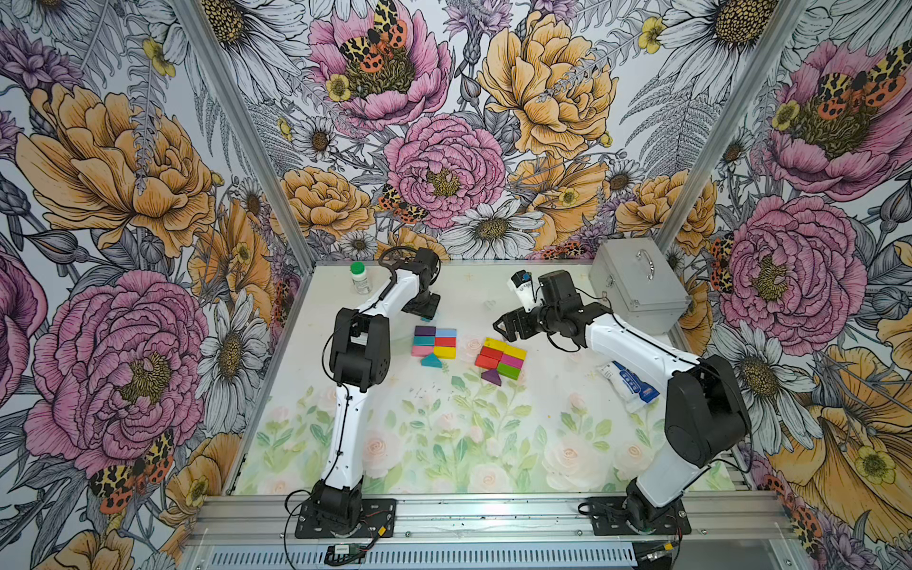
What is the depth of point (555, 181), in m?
1.039
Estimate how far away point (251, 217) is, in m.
0.955
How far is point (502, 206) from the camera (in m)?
1.103
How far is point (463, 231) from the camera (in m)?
1.178
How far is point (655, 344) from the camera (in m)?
0.550
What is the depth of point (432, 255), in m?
0.919
